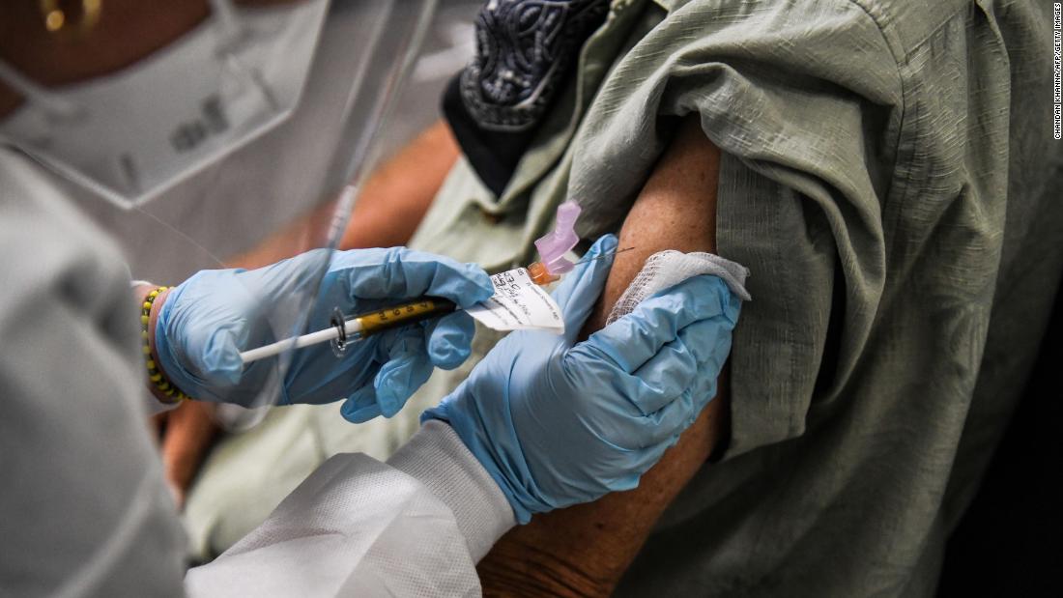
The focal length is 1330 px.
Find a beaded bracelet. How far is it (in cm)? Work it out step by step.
Location: (147, 353)
Edges: (145, 298), (167, 402)
Size in the image = sqrt((167 - 145)**2 + (402 - 298)**2) = 106 px
True size ~ 4.5 cm
Depth = focal length * true size / size in the image = 1330 * 4.5 / 106 = 56.5 cm
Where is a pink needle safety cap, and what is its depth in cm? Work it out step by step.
Location: (560, 239)
Edges: (550, 273), (571, 200)
Size in the image = sqrt((571 - 550)**2 + (273 - 200)**2) = 76 px
True size ~ 3.3 cm
Depth = focal length * true size / size in the image = 1330 * 3.3 / 76 = 57.8 cm
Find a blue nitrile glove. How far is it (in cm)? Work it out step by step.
Location: (315, 369)
Edges: (156, 343), (490, 296)
Size in the image = sqrt((490 - 156)**2 + (343 - 296)**2) = 337 px
True size ~ 13.9 cm
Depth = focal length * true size / size in the image = 1330 * 13.9 / 337 = 54.9 cm
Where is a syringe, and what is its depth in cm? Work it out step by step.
Location: (384, 318)
Edges: (241, 355), (633, 247)
Size in the image = sqrt((633 - 241)**2 + (355 - 247)**2) = 407 px
True size ~ 16.5 cm
Depth = focal length * true size / size in the image = 1330 * 16.5 / 407 = 53.9 cm
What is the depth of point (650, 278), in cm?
56.9
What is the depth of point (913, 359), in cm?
61.0
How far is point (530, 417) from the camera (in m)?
0.57
